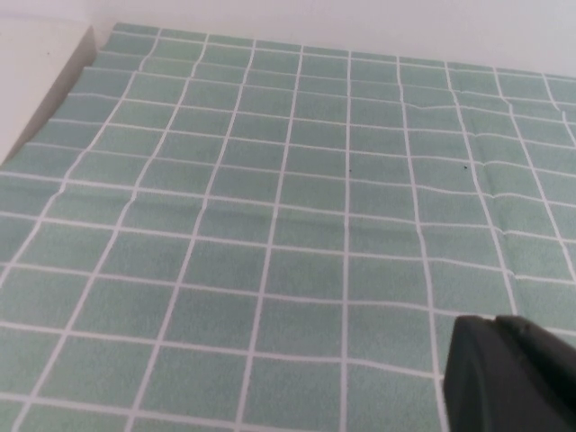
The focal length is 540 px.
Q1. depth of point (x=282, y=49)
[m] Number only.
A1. 0.650

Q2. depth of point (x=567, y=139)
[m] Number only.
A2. 0.525

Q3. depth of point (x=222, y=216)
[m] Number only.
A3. 0.412

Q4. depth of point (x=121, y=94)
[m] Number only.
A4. 0.558

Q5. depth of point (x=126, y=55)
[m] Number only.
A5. 0.631

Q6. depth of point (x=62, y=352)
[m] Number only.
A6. 0.314

